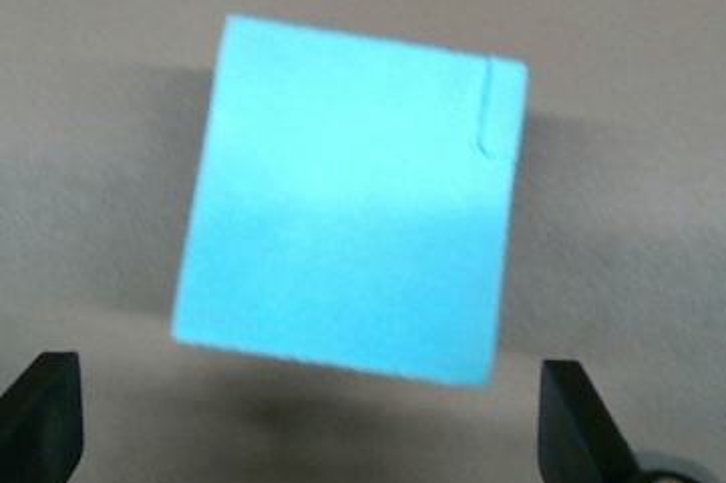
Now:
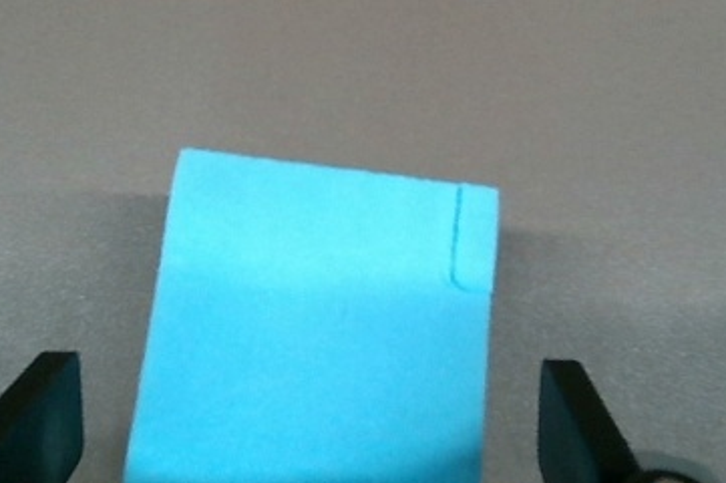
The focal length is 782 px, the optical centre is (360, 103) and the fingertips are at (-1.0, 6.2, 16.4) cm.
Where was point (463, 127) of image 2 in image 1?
[497, 11]
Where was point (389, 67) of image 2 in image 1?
out of view
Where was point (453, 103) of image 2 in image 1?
out of view
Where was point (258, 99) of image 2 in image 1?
out of view
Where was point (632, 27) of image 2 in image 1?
out of view
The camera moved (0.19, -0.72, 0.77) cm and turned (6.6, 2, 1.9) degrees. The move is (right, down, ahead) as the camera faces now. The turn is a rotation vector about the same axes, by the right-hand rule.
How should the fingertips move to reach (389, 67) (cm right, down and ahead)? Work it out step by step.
Match in image 1: out of view, so can't triangulate
Estimated depth ~ 21.1 cm
Right of the camera = (x - centre x) * depth / focal length = (389 - 360) * 21.1 / 782 = 0.8 cm
Down from the camera = (y - centre y) * depth / focal length = (67 - 103) * 21.1 / 782 = -1.0 cm
Offset = (right, down, depth) - fingertips = (0.8, -1.0, 21.1) - (-1.0, 6.2, 16.4) = (1.8, -7.2, 4.7) cm
Between the fingers? no
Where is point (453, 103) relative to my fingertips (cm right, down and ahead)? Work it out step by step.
Match in image 1: out of view, so can't triangulate
Estimated depth ~ 21.0 cm
Right of the camera = (x - centre x) * depth / focal length = (453 - 360) * 21.0 / 782 = 2.5 cm
Down from the camera = (y - centre y) * depth / focal length = (103 - 103) * 21.0 / 782 = 0.0 cm
Offset = (right, down, depth) - fingertips = (2.5, 0.0, 21.0) - (-1.0, 6.2, 16.4) = (3.5, -6.2, 4.6) cm
Between the fingers? no
